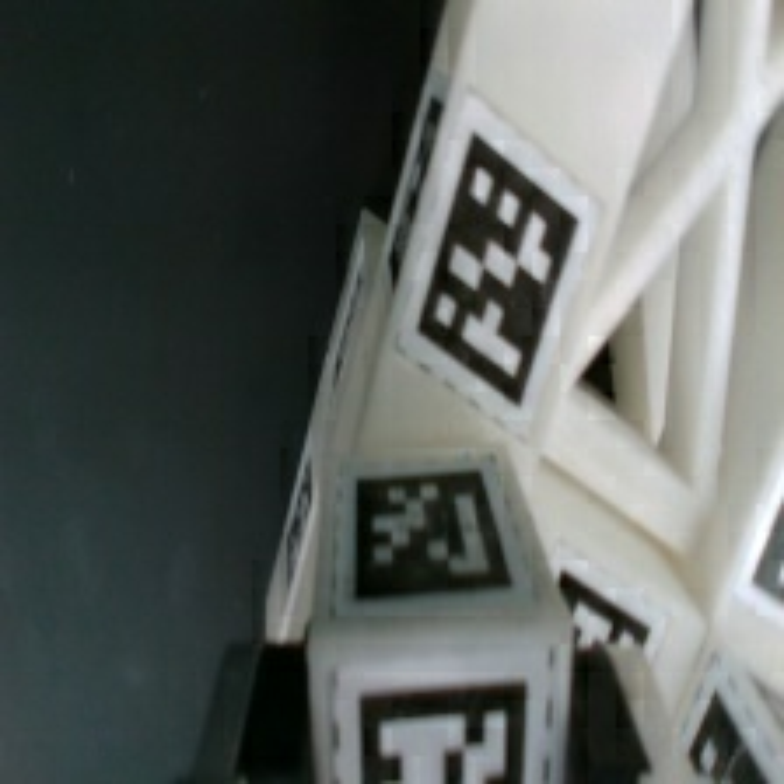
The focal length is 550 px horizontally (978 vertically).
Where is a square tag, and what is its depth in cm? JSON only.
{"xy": [498, 250], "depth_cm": 9.5}
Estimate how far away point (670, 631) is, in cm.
11.3
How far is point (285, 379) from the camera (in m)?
0.20
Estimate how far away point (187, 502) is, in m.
0.20
